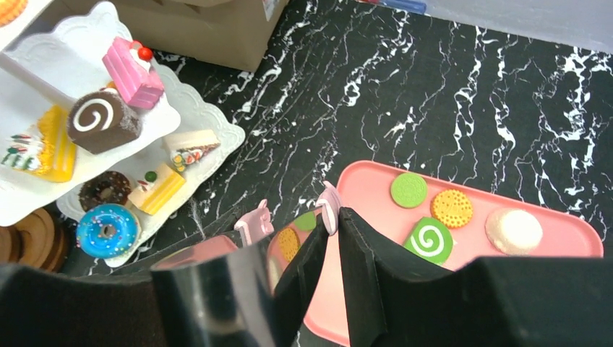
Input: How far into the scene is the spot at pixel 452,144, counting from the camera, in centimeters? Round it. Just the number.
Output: 42
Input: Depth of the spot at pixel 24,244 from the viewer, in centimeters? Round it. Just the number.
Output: 42
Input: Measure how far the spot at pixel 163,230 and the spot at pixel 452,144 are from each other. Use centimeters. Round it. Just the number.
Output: 41
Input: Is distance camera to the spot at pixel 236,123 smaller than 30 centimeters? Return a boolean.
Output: false
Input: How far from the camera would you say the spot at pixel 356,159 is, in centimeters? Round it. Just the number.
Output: 43
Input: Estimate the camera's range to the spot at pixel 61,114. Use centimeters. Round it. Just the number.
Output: 33
